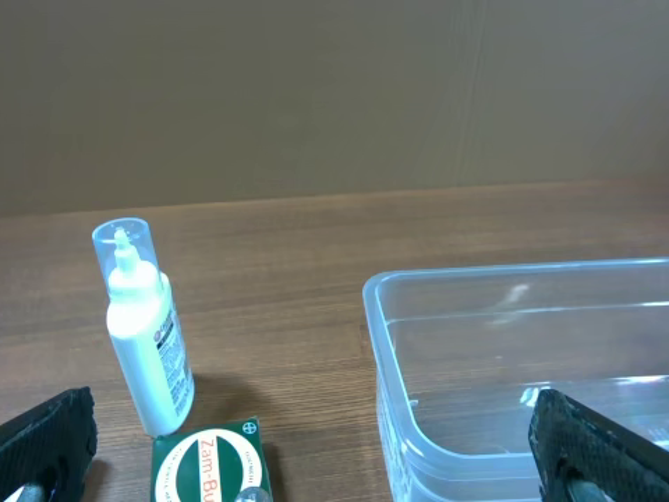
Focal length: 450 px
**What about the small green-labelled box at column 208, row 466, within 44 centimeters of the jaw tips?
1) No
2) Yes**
2

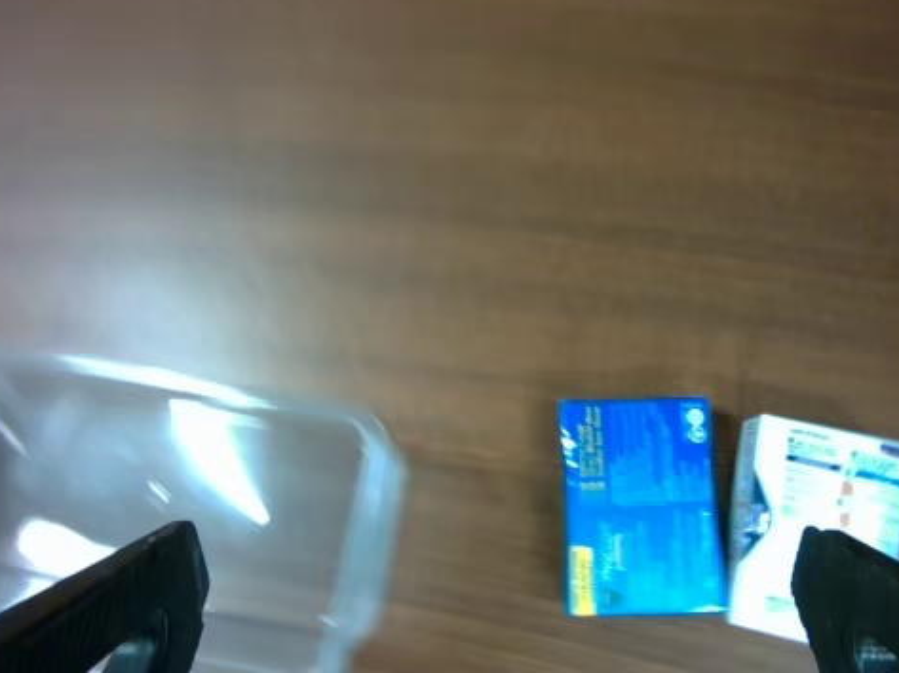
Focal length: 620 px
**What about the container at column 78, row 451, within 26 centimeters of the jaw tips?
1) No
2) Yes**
1

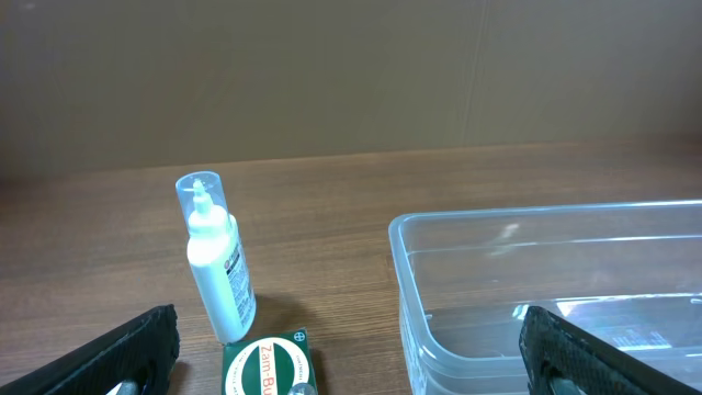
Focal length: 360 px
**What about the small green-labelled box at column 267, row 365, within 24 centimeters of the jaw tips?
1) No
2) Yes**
2

